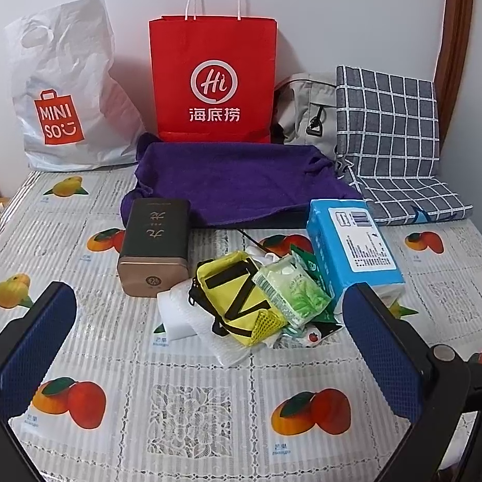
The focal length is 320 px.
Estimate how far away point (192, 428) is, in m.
0.241
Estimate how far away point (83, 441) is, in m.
0.218
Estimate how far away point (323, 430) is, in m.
0.233
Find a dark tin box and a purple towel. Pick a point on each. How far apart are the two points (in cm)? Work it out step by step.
Dark tin box: pixel (156, 243), depth ≈ 36.0 cm
Purple towel: pixel (242, 181), depth ≈ 56.8 cm
Gap in the image plane ≈ 14.2 cm
Depth gap = 56.8 - 36.0 = 20.8 cm
Distance = √(gap in the image plane² + depth gap²) = √(14.2² + 20.8²) = 25.2 cm
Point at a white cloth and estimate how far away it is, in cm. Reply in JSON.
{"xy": [185, 313], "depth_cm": 31.3}
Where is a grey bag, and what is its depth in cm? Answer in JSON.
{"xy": [307, 114], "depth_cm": 61.1}
